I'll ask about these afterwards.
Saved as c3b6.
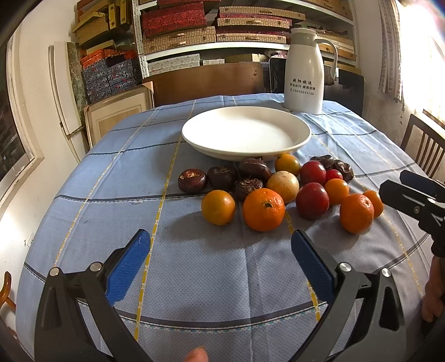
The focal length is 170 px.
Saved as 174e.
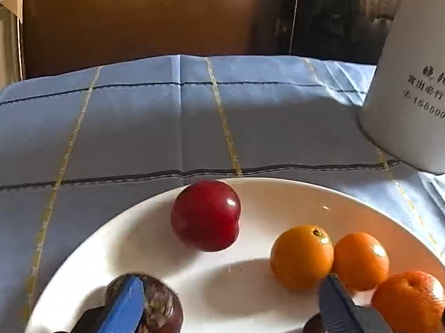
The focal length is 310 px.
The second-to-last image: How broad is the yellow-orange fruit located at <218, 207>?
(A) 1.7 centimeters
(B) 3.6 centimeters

(B)

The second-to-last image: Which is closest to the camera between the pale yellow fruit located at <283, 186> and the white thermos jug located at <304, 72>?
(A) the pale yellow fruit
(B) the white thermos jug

(A)

